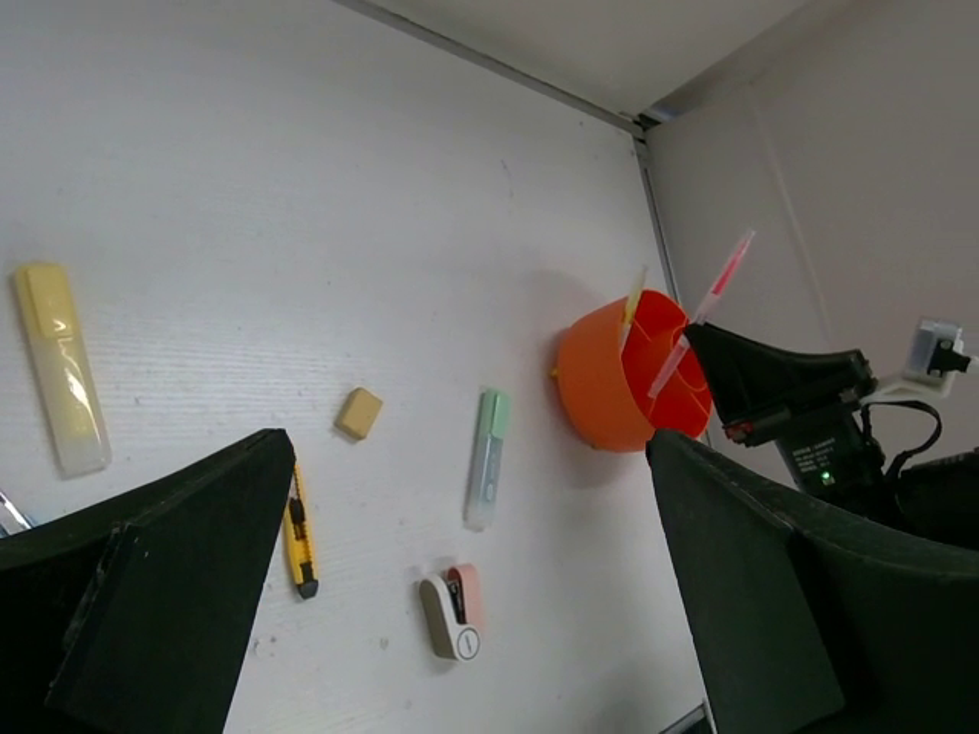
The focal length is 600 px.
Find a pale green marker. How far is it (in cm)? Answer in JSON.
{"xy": [494, 404], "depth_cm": 51.9}
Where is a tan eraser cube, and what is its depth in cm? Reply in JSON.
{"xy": [361, 405], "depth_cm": 43.5}
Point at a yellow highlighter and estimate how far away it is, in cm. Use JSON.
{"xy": [49, 314], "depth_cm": 32.2}
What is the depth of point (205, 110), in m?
0.423
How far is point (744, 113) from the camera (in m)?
0.799
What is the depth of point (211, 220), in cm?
40.7
